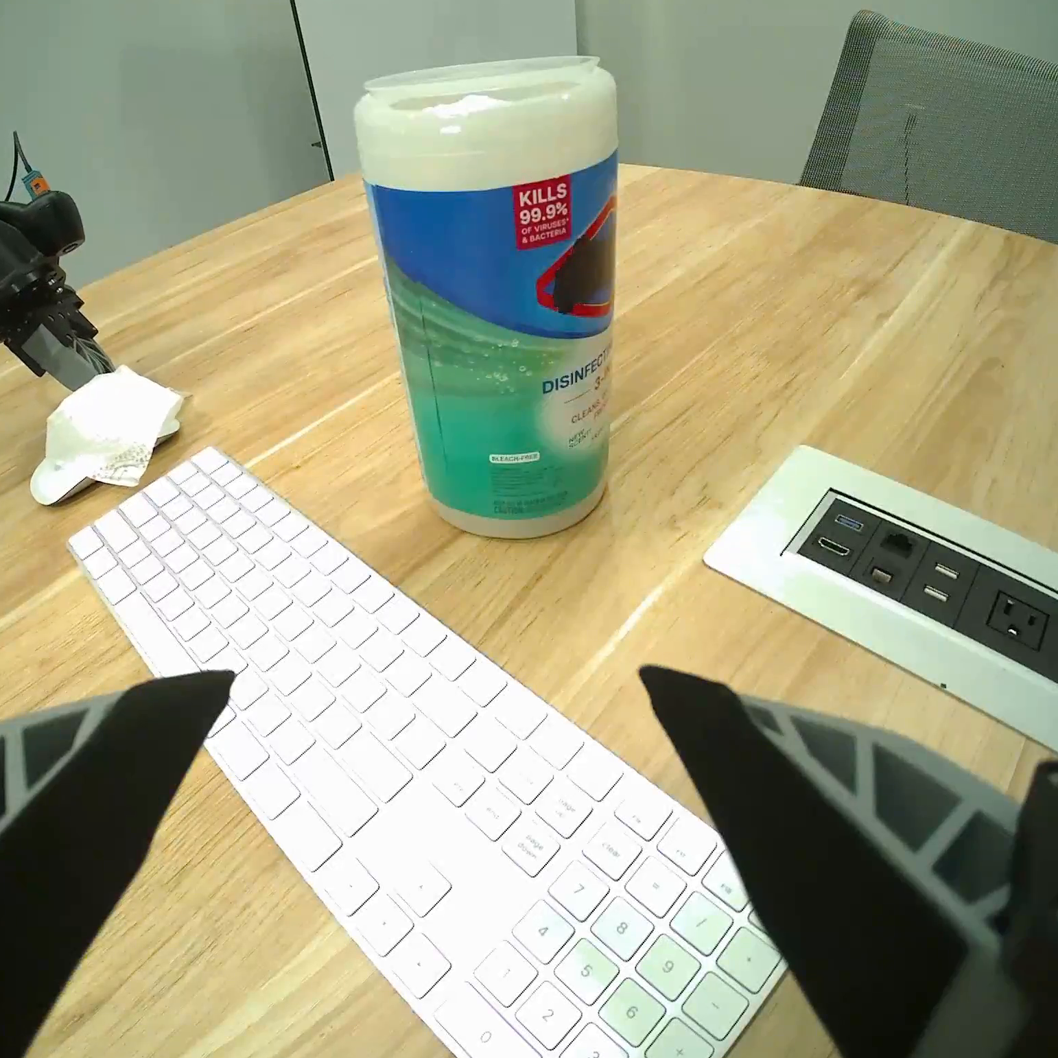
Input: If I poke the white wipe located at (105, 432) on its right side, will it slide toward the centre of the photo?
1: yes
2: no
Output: 2: no
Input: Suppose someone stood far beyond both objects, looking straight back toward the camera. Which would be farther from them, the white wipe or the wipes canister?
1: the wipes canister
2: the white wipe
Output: 1: the wipes canister
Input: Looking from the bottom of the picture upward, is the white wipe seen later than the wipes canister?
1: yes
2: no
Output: 2: no
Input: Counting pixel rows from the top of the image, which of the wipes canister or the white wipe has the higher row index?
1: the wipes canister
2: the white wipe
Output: 2: the white wipe
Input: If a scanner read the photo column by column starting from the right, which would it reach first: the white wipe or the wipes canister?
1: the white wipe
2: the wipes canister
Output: 2: the wipes canister
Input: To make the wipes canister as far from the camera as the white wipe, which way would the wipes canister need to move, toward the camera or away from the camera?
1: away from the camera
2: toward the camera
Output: 1: away from the camera
